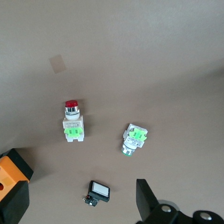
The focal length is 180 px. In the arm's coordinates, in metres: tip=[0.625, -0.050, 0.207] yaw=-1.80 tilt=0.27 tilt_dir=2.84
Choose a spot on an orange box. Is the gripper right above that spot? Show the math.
Orange box: pixel (2, 175)
Going straight down, the gripper lands at: (91, 107)
Offset right in the picture: about -0.173 m
Offset up in the picture: about -0.111 m
Picture right, in the arm's axes = (cos(yaw), sin(yaw)) = (cos(-1.80), sin(-1.80)) = (-0.227, -0.974)
Picture up, in the arm's axes = (-sin(yaw), cos(yaw)) = (0.974, -0.227)
Move = offset right * picture right + offset up * picture up = -0.173 * (-0.227, -0.974) + (-0.111) * (0.974, -0.227) = (-0.069, 0.194) m
Goal = tip + move = (0.625, -0.050) + (-0.069, 0.194) = (0.556, 0.144) m
Length of the move = sqrt((-0.069)^2 + 0.194^2) = 0.206 m
Lined up (within 0.02 m)? 0.206 >= 0.02, so no
